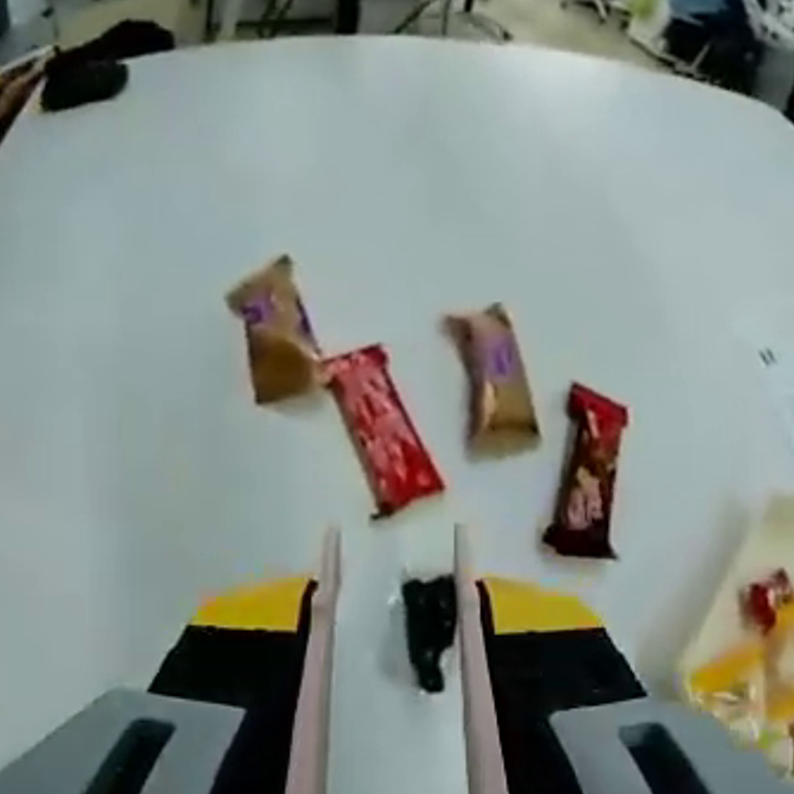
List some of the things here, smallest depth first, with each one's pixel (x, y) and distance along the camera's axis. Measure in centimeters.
yellow snack packet: [731, 688], 15.6 cm
small black object: [429, 605], 18.8 cm
dark red snack packet: [581, 524], 20.8 cm
red snack packet: [400, 469], 21.5 cm
brown snack packet: [281, 343], 22.9 cm
brown snack packet: [500, 400], 23.5 cm
small black object: [65, 86], 37.1 cm

